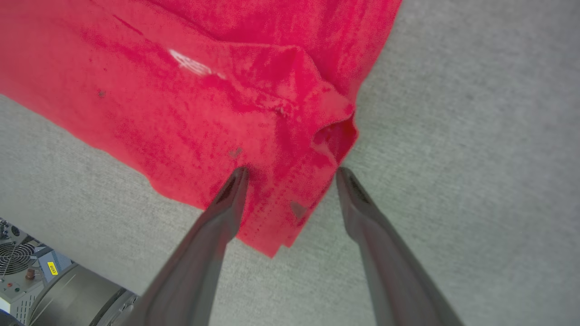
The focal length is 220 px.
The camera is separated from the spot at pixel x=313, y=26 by 9 centimeters.
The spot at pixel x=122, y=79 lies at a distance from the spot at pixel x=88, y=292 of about 39 centimeters.
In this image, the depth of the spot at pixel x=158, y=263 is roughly 15 centimeters.
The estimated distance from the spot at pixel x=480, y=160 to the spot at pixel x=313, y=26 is 10 centimeters.
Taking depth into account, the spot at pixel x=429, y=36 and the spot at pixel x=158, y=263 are 20 centimeters apart.
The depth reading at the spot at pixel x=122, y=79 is 11 centimeters.
